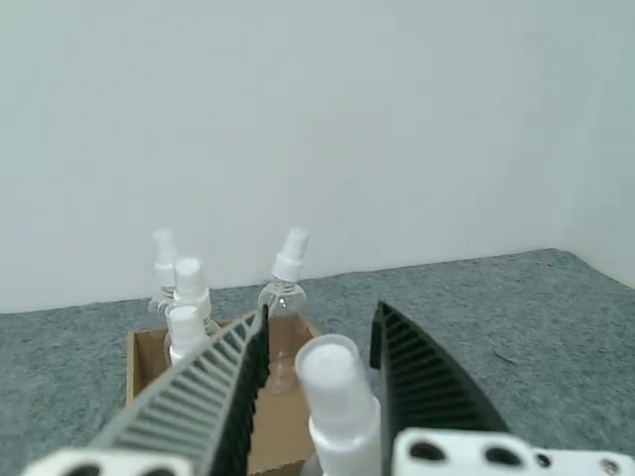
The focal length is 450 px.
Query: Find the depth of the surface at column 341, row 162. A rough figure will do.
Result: Somewhere near 55 cm.
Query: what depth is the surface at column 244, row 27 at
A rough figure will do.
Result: It's roughly 44 cm from the lens.
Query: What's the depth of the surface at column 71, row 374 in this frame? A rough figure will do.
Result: I'd estimate 39 cm.
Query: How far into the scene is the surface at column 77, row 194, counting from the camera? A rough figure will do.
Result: 44 cm, roughly.
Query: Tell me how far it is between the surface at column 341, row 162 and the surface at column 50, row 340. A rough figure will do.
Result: Straight line: 36 cm.
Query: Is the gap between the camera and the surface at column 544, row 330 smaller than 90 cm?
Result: Yes.
